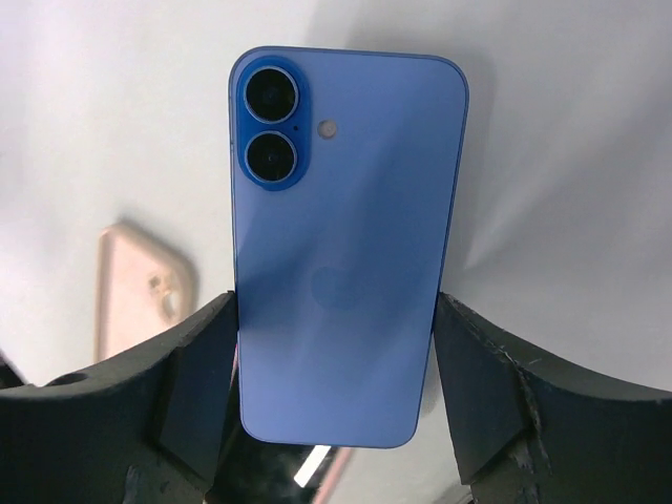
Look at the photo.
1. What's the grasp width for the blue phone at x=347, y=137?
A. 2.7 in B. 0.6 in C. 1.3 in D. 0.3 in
A
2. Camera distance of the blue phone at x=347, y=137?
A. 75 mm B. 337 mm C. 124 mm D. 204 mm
C
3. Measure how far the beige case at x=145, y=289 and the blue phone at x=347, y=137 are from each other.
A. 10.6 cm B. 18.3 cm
B
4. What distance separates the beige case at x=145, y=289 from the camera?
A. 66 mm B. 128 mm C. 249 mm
C
